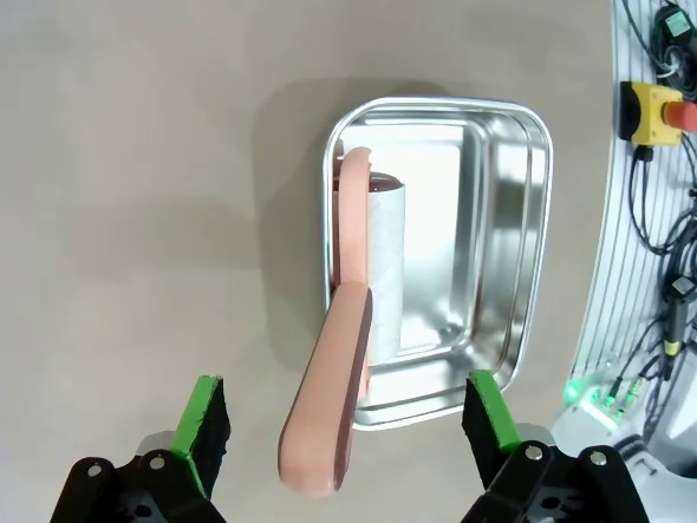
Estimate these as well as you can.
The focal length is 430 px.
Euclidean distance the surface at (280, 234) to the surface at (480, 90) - 15.3 centimeters.
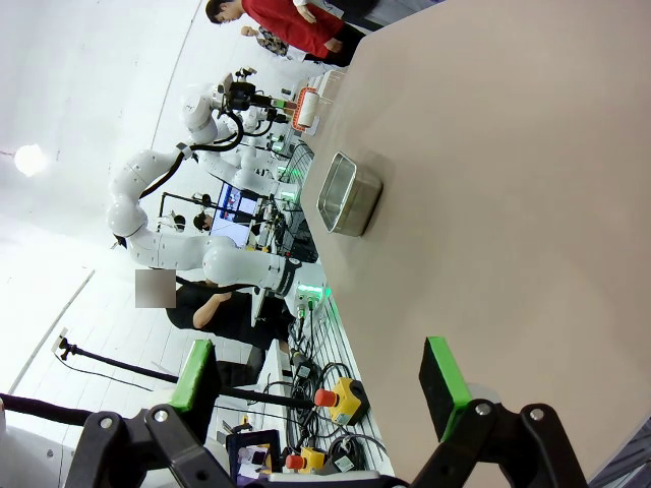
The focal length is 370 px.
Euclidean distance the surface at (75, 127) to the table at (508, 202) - 513.9 centimeters.
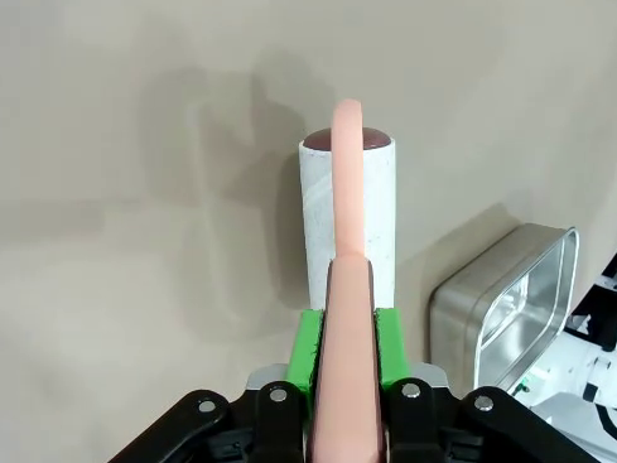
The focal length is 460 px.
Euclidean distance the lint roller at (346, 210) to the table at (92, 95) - 11.1 centimeters.
